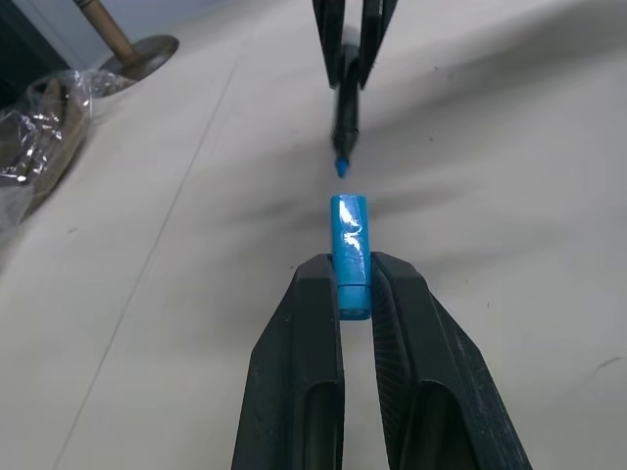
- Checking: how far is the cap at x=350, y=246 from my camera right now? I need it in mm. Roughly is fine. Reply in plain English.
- I'd say 102 millimeters.
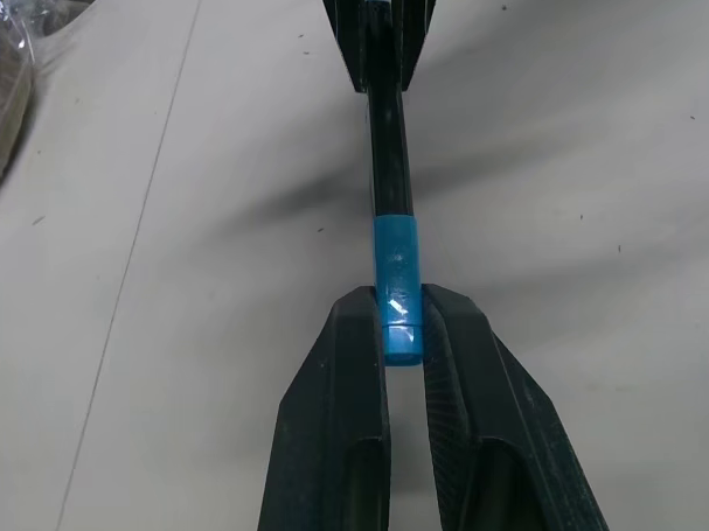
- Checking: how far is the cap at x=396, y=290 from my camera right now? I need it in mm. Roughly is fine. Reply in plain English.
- I'd say 100 millimeters.
